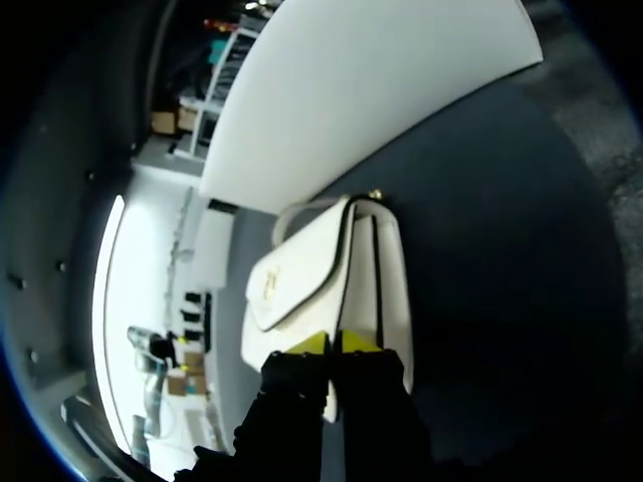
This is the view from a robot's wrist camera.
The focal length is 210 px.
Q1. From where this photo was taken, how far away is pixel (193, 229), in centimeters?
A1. 269.8

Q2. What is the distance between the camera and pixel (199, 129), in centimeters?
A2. 237.7

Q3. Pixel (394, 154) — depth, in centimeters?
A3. 16.9

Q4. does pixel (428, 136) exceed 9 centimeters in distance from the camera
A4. yes

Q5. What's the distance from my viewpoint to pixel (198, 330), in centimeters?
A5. 205.7

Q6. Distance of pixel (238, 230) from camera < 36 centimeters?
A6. no

